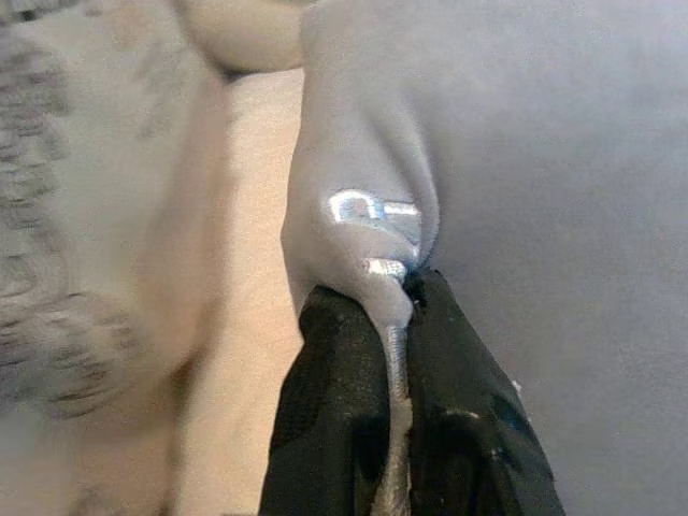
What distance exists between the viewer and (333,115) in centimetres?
11.1

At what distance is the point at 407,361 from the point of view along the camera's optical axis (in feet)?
0.228

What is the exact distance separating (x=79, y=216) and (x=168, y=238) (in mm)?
116

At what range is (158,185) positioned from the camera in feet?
1.350

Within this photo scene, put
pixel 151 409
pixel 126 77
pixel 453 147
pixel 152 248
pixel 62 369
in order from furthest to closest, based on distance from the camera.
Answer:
pixel 126 77 > pixel 152 248 > pixel 151 409 > pixel 62 369 > pixel 453 147

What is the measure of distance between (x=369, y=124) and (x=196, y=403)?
283 mm

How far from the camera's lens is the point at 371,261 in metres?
0.080

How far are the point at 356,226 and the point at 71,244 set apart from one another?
0.240 m

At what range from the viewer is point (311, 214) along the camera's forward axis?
89mm

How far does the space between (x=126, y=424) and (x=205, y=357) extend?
0.114 m

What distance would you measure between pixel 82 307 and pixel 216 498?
15.1cm

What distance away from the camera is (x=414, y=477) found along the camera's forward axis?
66 mm

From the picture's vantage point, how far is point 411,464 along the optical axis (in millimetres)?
67

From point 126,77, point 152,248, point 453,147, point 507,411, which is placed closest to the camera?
point 507,411

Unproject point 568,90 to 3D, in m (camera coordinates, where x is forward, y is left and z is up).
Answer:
(0.119, -0.059, 0.046)

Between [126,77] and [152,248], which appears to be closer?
[152,248]

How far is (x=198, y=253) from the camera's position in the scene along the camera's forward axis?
1.428ft

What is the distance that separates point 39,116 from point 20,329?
15.1cm

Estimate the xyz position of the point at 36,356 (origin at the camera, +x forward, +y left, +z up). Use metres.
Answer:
(0.200, 0.143, -0.044)

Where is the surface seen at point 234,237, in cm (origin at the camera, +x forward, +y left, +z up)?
(50.2, 13.0, 2.6)

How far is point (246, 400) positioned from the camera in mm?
337

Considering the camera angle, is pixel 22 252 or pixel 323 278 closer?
pixel 323 278
